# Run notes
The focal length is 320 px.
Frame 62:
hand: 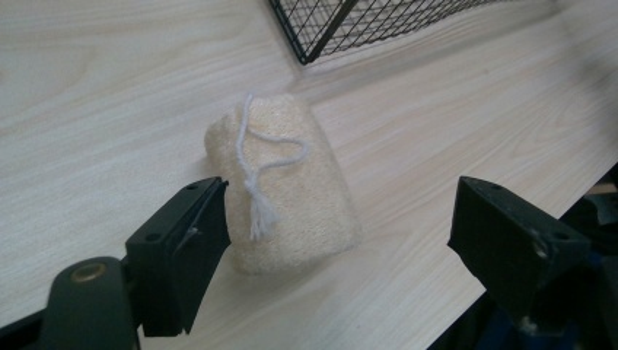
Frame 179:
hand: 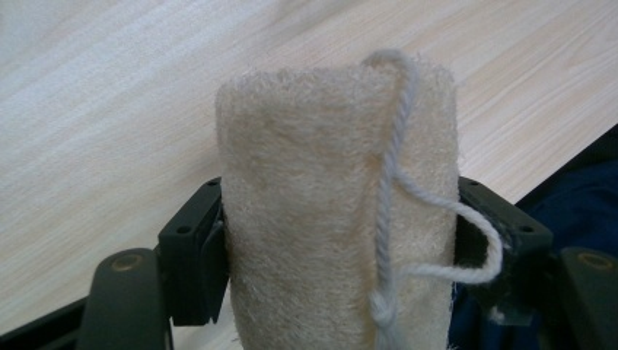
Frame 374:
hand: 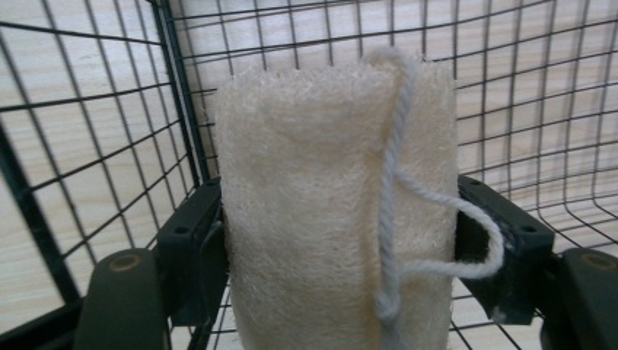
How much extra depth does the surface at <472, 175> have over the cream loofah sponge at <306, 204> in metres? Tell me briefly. It's 0.084 m deeper.
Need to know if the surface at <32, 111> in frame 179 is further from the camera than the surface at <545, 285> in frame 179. Yes
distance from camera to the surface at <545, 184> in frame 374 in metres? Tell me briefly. I'd say 0.148 m.
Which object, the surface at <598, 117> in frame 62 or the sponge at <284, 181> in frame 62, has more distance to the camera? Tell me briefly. The surface at <598, 117> in frame 62 is the more distant one.
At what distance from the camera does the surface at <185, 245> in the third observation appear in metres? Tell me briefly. Close to 0.066 m.
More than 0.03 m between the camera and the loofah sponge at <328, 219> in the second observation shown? Yes
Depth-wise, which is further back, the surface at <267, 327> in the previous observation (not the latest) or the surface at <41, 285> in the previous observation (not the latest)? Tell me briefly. The surface at <41, 285> in the previous observation (not the latest) is farther.
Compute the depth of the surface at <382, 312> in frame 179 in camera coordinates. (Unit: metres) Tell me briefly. That's 0.061 m.
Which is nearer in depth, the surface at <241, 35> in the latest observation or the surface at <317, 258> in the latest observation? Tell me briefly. Going with the surface at <317, 258> in the latest observation.
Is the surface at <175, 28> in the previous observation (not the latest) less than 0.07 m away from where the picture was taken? No
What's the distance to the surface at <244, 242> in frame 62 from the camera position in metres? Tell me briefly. Roughly 0.126 m.
